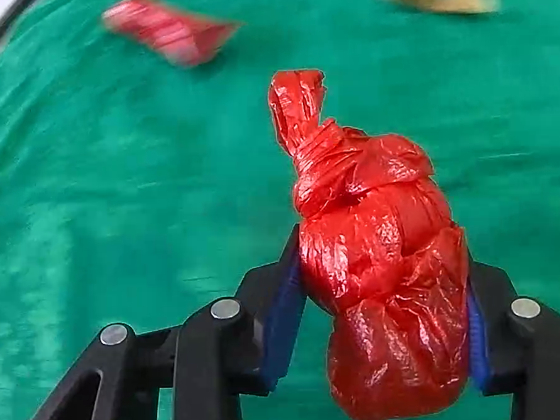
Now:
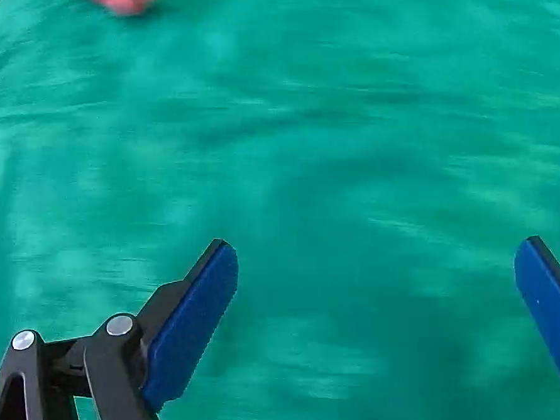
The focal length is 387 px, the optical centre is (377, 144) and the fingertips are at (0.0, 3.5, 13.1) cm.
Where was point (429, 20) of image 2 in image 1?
[517, 66]
